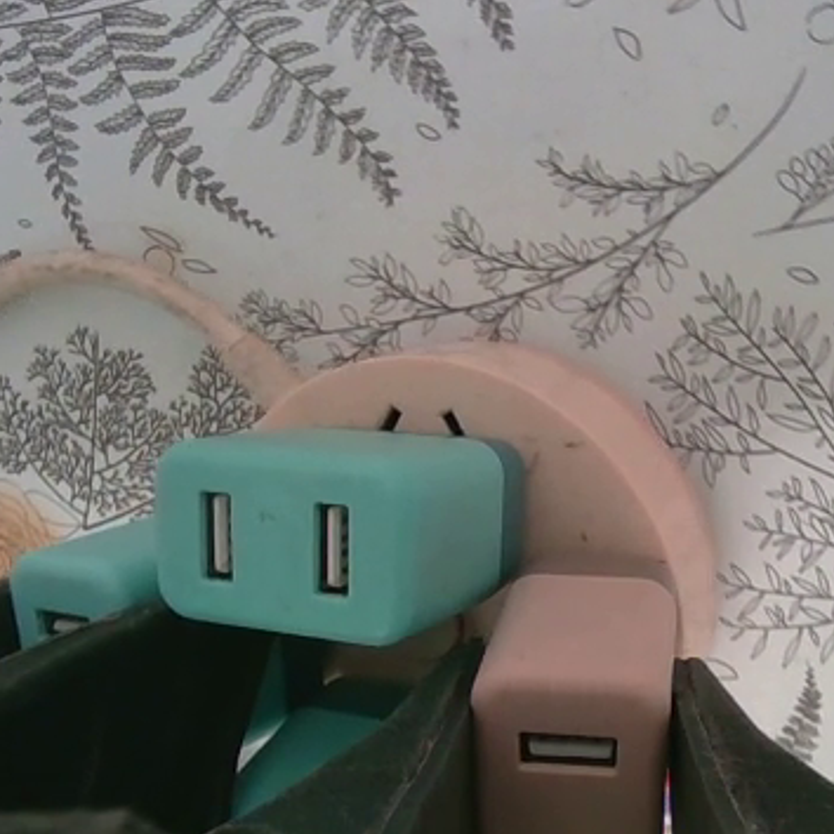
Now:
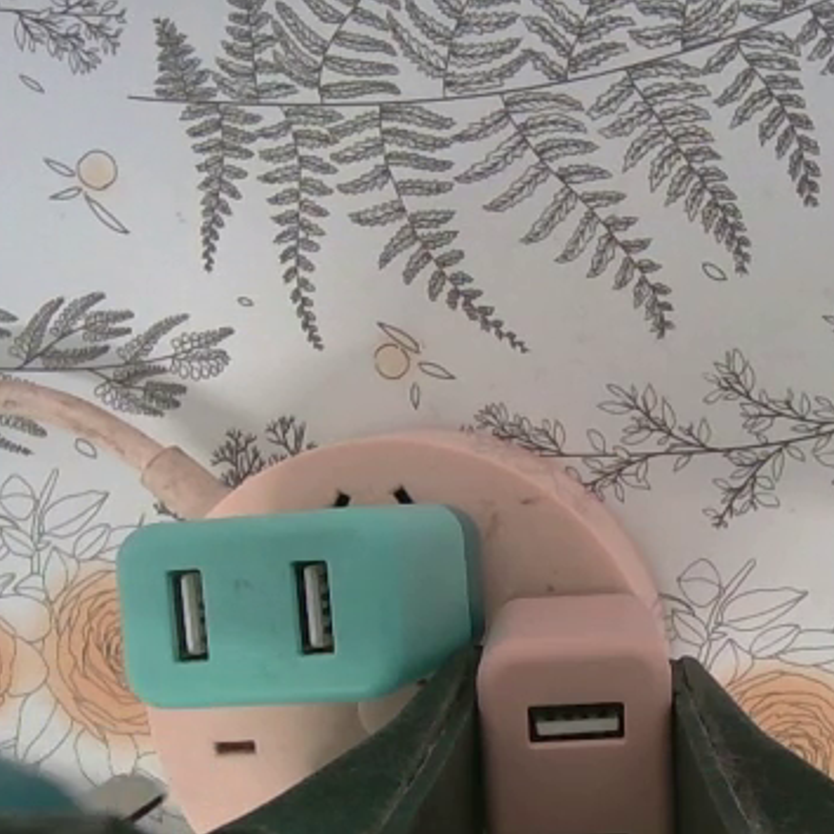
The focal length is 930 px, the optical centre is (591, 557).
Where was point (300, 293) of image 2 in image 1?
[69, 208]
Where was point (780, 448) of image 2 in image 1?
[517, 300]
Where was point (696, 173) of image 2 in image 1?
[395, 33]
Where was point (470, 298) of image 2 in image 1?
[214, 191]
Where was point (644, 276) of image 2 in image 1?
[365, 146]
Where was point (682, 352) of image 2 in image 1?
[411, 217]
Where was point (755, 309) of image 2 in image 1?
[471, 164]
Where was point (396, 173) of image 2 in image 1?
[128, 77]
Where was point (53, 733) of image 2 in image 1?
out of view
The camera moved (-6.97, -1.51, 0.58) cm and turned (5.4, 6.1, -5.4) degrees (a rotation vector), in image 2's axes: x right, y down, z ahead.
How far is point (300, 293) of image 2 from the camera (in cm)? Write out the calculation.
In image 1: (69, 208)
Lens distortion: small
Corrected for the turn = (69, 208) rotated by (-5.4, -6.1, 5.4) degrees = (-16, 232)
Parallax in x = -16 - 300 = -316 px
Pixels from centre = -16 - 591 = -607 px
Depth = (focal length · move right - pixels from centre · move ahead) / parallax = (930 · (-6.97) - (-607) · 0.58) / (-316) = (-6482.1 - (-352.06)) / (-316) = -6130.04 / (-316) = 19.4 cm
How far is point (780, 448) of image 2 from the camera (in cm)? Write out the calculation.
In image 1: (517, 300)
Lens distortion: small
Corrected for the turn = (517, 300) rotated by (-5.4, -6.1, 5.4) degrees = (439, 379)
Parallax in x = 439 - 780 = -341 px
Pixels from centre = 439 - 591 = -152 px
Depth = (focal length · move right - pixels from centre · move ahead) / parallax = (930 · (-6.97) - (-152) · 0.58) / (-341) = (-6482.1 - (-88.16)) / (-341) = -6393.94 / (-341) = 18.8 cm
